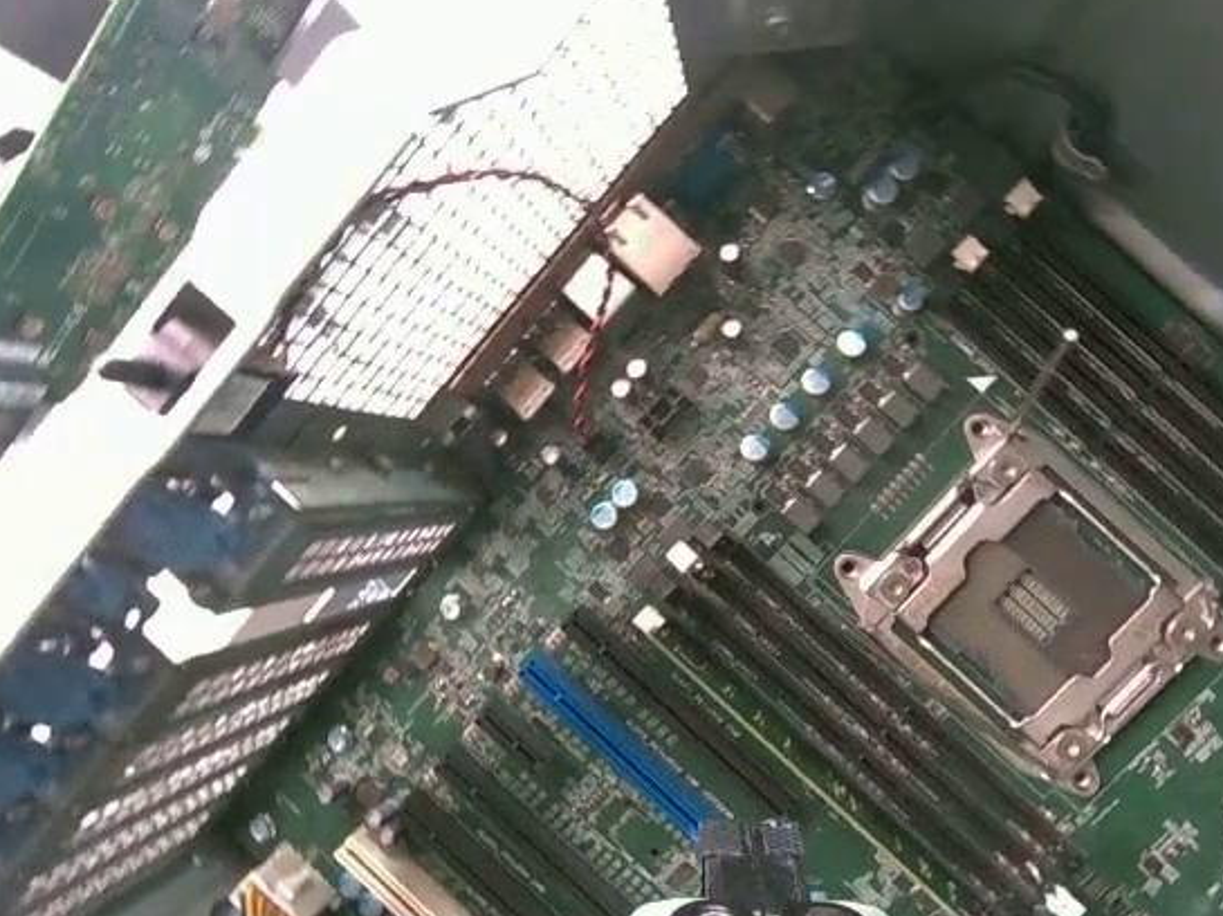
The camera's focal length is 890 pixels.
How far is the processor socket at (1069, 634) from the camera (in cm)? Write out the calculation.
Actual span ≈ 8.6 cm
Endpoints: (927, 510), (1148, 703)
Apparent span = √((1148 - 927)² + (703 - 510)²) = 293 px
Distance = focal length × actual span / apparent span = 890 × 8.6 / 293 = 26.1 cm
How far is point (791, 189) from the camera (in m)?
0.262
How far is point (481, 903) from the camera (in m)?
0.284
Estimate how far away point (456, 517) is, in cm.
26.2
